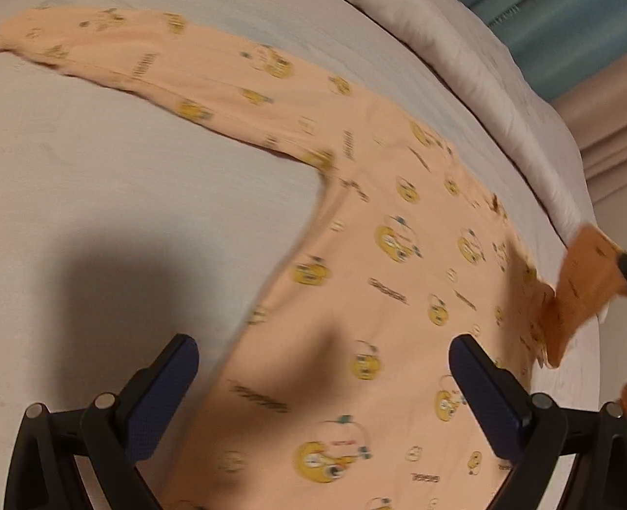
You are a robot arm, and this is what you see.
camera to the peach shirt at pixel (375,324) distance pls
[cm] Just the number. 19.5
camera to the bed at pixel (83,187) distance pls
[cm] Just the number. 12.9
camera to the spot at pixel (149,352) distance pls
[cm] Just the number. 12.8
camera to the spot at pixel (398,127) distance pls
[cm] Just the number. 29.1
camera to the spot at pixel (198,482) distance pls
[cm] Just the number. 11.3
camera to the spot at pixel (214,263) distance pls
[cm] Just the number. 16.1
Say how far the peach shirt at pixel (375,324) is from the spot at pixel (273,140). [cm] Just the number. 14.7
